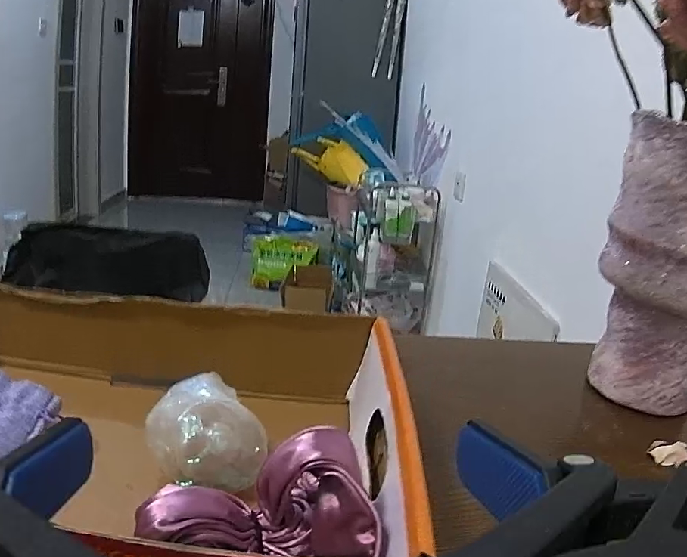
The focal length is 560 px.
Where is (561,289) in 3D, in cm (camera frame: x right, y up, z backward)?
(44.0, -1.9, -107.4)

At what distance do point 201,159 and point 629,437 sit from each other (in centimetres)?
456.7

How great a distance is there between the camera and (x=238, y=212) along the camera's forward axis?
449.4 centimetres

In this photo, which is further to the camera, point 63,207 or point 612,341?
point 63,207

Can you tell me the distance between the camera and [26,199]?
2762 mm

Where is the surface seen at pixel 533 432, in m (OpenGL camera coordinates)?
(0.144, -0.114, -0.396)

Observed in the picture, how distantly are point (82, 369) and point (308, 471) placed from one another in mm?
256

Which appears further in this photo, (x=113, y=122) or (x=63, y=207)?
(x=113, y=122)

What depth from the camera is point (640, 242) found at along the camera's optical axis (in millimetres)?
405

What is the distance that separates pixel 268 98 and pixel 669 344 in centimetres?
442.5

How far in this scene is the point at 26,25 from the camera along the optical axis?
8.013ft

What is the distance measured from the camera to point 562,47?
106.8 cm

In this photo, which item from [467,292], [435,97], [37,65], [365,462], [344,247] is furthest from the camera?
[37,65]

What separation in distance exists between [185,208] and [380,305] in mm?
2876

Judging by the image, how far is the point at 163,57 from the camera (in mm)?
4273

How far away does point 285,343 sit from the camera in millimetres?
391

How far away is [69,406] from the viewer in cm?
35.7
